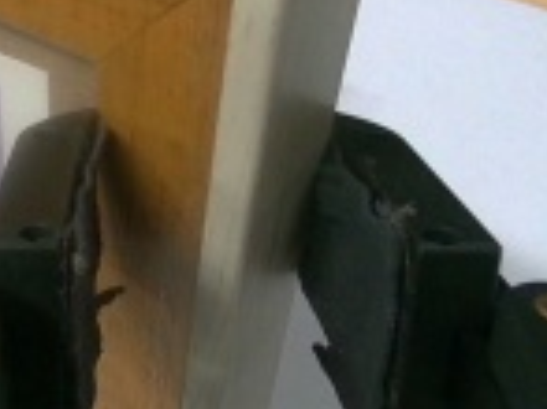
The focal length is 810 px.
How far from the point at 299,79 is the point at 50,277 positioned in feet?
0.106

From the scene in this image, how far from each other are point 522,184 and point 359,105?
0.060 meters

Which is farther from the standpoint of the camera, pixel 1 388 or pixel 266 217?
pixel 266 217

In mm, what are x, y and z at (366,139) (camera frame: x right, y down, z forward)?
(10, -8, 98)

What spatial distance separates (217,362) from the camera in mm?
98

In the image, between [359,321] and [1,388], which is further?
[359,321]

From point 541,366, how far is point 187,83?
4.2 cm

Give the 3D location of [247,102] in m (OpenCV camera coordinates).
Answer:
(-0.003, -0.010, 0.080)

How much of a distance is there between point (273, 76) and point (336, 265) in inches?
0.98

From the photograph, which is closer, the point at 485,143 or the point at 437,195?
the point at 437,195

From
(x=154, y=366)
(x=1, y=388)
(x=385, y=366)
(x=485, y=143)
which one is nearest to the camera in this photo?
(x=1, y=388)

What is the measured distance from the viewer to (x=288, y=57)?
7.9 cm

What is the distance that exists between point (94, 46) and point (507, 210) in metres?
0.204

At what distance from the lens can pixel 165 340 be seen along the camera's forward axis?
0.329ft

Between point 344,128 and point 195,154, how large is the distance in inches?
0.85

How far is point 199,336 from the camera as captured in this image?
9.7cm

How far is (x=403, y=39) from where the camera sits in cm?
31.8

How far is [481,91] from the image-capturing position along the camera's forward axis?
0.986ft

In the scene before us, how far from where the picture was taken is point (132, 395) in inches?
4.48

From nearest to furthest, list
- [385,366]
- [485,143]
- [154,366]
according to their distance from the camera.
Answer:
[385,366] < [154,366] < [485,143]

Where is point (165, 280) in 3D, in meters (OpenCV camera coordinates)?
(-0.013, 0.009, 0.096)

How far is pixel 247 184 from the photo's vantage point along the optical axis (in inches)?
3.33

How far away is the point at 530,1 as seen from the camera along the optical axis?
349mm
